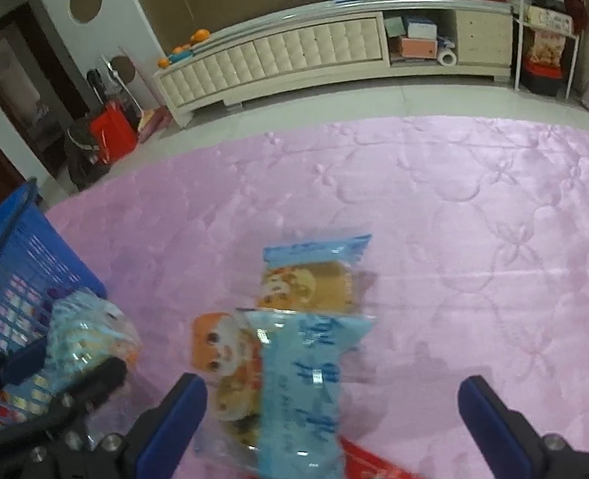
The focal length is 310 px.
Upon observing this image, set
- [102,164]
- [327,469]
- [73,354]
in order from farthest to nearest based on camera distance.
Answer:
1. [102,164]
2. [73,354]
3. [327,469]

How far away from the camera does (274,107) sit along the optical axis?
4.418ft

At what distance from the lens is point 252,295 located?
19.3 centimetres

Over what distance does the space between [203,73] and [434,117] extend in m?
1.396

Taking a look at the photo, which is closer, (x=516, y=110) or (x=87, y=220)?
(x=87, y=220)

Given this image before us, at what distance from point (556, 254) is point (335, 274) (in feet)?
0.472

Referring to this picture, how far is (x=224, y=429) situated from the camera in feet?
0.392

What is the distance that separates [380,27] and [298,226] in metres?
1.263

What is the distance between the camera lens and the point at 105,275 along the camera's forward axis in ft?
0.870

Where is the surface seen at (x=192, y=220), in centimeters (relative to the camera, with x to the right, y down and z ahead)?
(-9.0, -1.9, 26.4)

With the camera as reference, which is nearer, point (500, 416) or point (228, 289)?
point (500, 416)

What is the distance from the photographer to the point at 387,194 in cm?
21.2

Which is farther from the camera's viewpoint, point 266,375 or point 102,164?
point 102,164

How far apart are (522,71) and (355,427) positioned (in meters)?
1.562

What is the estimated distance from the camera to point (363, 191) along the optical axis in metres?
0.220

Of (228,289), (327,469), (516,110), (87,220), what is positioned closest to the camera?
(327,469)

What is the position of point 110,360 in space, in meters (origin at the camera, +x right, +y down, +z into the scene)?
(-0.097, 0.056, 0.129)

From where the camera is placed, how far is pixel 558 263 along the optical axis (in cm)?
13.9

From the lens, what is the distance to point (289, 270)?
16.8cm

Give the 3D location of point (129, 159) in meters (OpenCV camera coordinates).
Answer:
(-0.982, -0.506, 1.614)

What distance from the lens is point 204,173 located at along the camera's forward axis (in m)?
0.305

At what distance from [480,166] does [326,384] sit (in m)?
0.200

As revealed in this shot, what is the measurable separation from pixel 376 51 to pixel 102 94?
165.5cm
